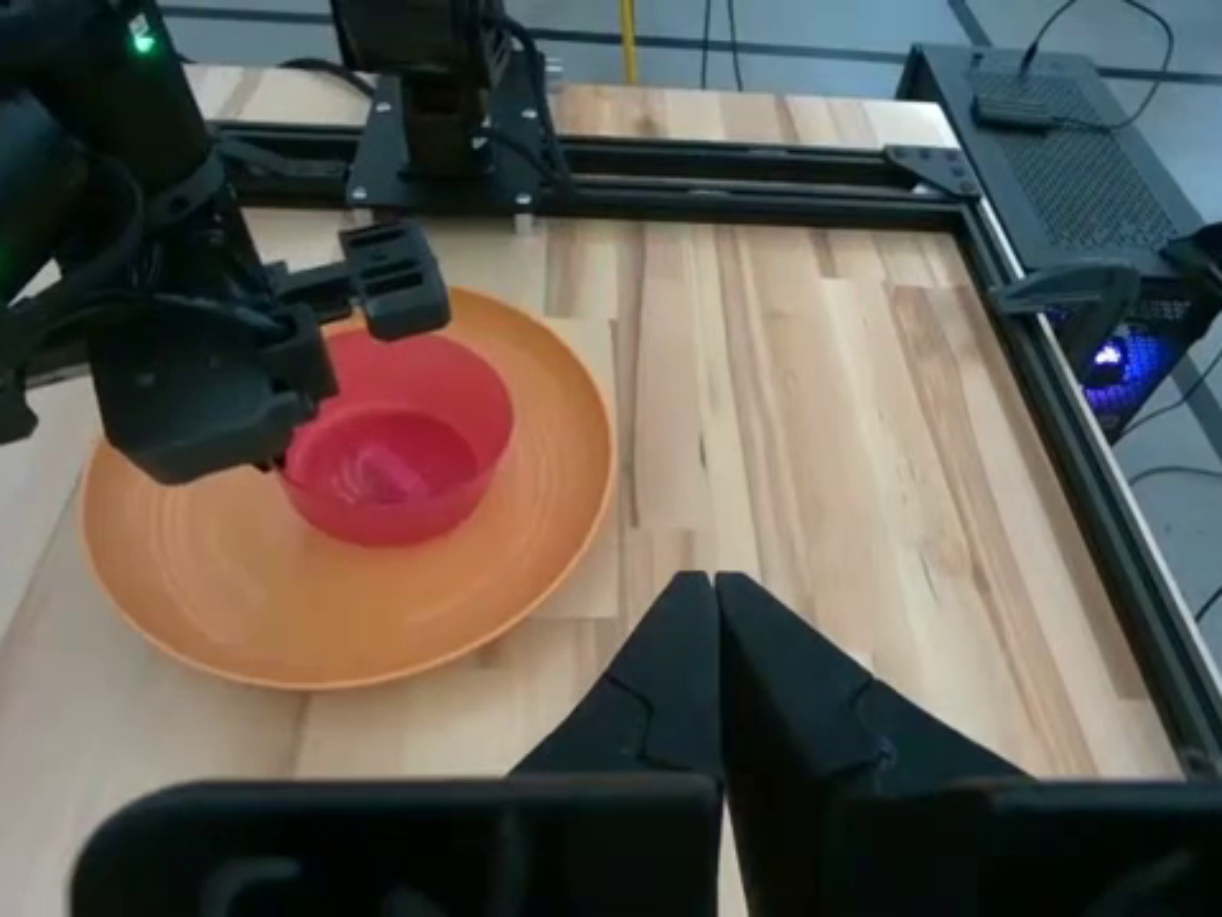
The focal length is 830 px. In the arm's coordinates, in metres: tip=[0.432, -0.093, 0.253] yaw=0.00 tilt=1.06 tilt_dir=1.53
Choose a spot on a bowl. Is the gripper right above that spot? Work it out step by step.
Bowl: at (398, 447)
Spot straight below the gripper: below the image
Offset right in the image ≈ -0.123 m
Offset up in the image ≈ 0.232 m
Image right, in the arm's axes = (cos(yaw), sin(yaw)) = (cos(0.00), sin(0.00)) = (1.000, 0.000)
Image up, in the arm's axes = (-sin(yaw), cos(yaw)) = (0.000, 1.000)
Move = offset right × image right + offset up × image up = -0.123 × (1.000, 0.000) + 0.232 × (0.000, 1.000) = (-0.123, 0.232) m
Target = tip + move = (0.432, -0.093) + (-0.123, 0.232) = (0.309, 0.139) m
Length of the move = √((-0.123)² + 0.232²) = 0.263 m
Lined up (within 0.02 m)? 0.263 ≥ 0.02, so no
